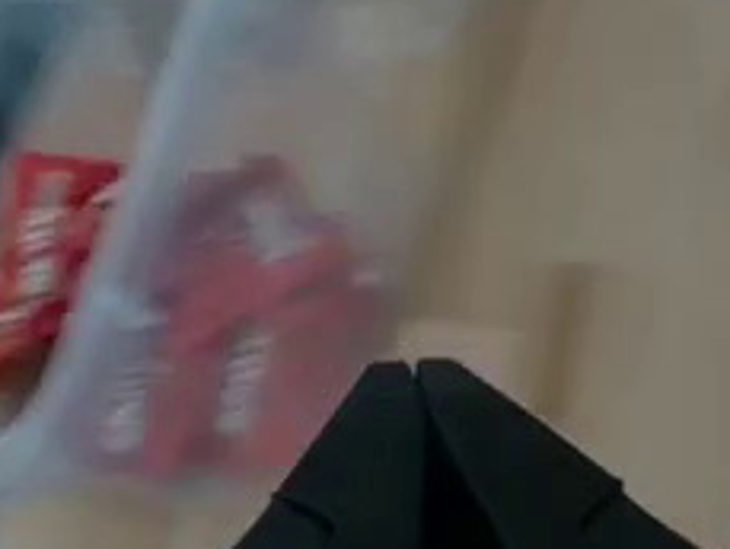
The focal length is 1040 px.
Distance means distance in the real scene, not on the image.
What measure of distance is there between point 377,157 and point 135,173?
0.558 feet

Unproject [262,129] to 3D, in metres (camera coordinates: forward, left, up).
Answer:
(0.433, 0.044, 0.061)

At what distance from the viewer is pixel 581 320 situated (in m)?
0.333

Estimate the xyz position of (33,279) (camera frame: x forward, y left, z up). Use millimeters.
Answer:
(432, 142, -2)

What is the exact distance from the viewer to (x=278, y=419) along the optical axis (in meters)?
0.368

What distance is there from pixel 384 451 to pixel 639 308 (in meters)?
0.257

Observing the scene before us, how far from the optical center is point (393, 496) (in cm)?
7.5

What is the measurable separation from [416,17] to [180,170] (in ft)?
0.669

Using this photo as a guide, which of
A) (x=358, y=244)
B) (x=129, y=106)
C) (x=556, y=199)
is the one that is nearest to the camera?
(x=556, y=199)

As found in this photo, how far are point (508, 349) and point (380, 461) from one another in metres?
0.263

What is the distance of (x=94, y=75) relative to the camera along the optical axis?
0.507 m

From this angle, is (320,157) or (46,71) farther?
(46,71)

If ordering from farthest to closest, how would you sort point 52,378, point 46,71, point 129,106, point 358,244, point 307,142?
point 46,71 > point 129,106 > point 307,142 > point 358,244 > point 52,378

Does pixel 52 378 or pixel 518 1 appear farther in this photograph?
pixel 518 1

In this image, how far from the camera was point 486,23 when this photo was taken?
0.403 metres

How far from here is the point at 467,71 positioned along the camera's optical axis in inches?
15.63

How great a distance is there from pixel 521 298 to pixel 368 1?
163 millimetres

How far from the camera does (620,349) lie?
323mm

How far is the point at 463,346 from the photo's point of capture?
1.142 ft

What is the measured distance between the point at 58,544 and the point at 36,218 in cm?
14.4

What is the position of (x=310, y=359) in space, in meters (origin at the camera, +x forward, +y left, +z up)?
(0.368, 0.020, -0.030)

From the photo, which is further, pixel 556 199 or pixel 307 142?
pixel 307 142

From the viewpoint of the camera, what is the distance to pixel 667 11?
366 millimetres
